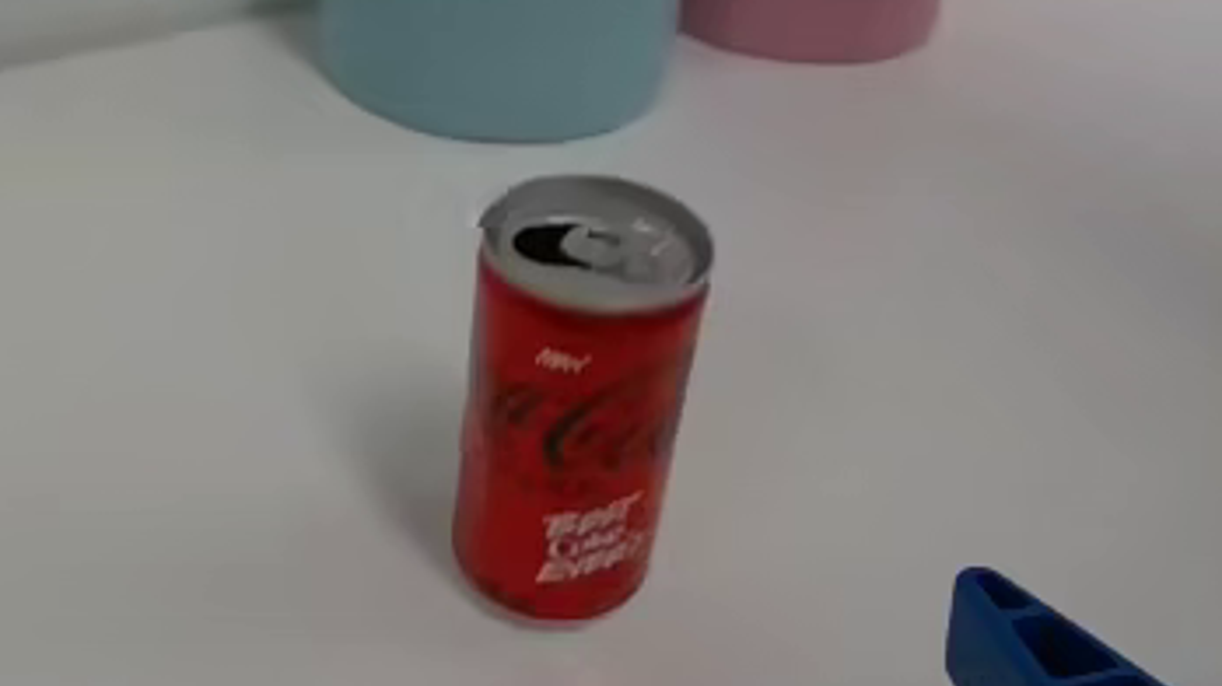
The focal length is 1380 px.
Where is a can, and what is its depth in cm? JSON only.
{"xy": [586, 400], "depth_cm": 30.0}
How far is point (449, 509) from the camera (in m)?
0.373
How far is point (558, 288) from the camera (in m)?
0.293
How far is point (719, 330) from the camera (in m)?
0.448
